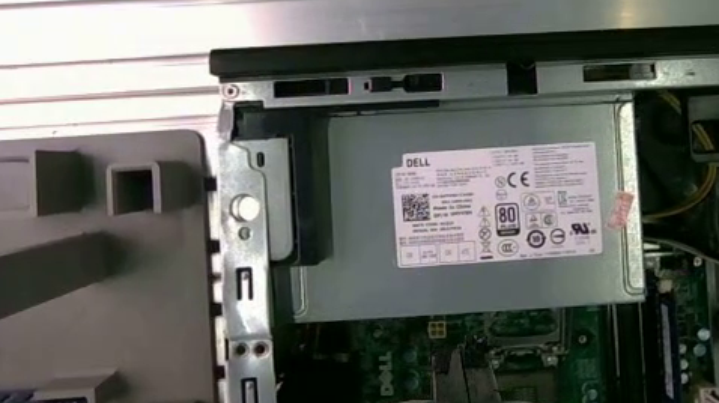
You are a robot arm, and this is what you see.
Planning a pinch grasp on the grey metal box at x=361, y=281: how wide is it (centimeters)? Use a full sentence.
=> The grey metal box at x=361, y=281 has a width of 8 centimeters.
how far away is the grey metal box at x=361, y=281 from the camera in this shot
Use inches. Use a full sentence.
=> From the viewpoint of this photo, the grey metal box at x=361, y=281 is 9 inches away.
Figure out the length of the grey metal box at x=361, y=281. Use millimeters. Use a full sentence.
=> The real-world length of the grey metal box at x=361, y=281 comes to approximately 112 millimeters.
